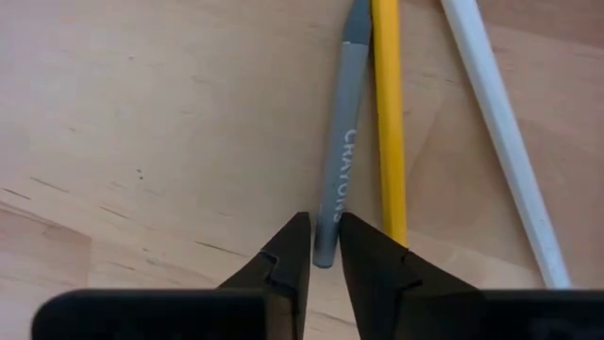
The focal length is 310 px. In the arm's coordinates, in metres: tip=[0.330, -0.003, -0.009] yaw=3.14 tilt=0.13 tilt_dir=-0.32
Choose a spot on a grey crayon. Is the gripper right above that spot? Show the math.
Grey crayon: pixel (342, 161)
Spot straight below the gripper: (329, 223)
Offset right in the picture ≈ 0.004 m
Offset up in the picture ≈ 0.024 m
Picture right, in the arm's axes = (cos(yaw), sin(yaw)) = (cos(3.14), sin(3.14)) = (-1.000, 0.002)
Picture up, in the arm's axes = (-sin(yaw), cos(yaw)) = (-0.002, -1.000)
Move = offset right · picture right + offset up · picture up = 0.004 · (-1.000, 0.002) + 0.024 · (-0.002, -1.000) = (-0.004, -0.024) m
Target = tip + move = (0.330, -0.003) + (-0.004, -0.024) = (0.326, -0.027) m
Length of the move = √((-0.004)² + (-0.024)²) = 0.024 m
Lined up (within 0.02 m)? 0.024 ≥ 0.02, so no
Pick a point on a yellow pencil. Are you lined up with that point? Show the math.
Yellow pencil: pixel (389, 132)
Spot straight below the gripper: (329, 223)
Offset right in the picture ≈ 0.018 m
Offset up in the picture ≈ 0.034 m
Picture right, in the arm's axes = (cos(yaw), sin(yaw)) = (cos(3.14), sin(3.14)) = (-1.000, 0.002)
Picture up, in the arm's axes = (-sin(yaw), cos(yaw)) = (-0.002, -1.000)
Move = offset right · picture right + offset up · picture up = 0.018 · (-1.000, 0.002) + 0.034 · (-0.002, -1.000) = (-0.018, -0.034) m
Target = tip + move = (0.330, -0.003) + (-0.018, -0.034) = (0.312, -0.037) m
Length of the move = √((-0.018)² + (-0.034)²) = 0.038 m
Lined up (within 0.02 m)? 0.038 ≥ 0.02, so no
